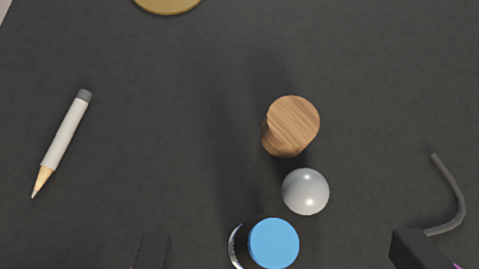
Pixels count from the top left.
[INFO] the cylinder lateral side relative to the gripper: right
[INFO] fingertips to the marker: 0.29 metres
[INFO] forward distance from the jaw tips along the tool axis to the cylinder: 0.21 metres
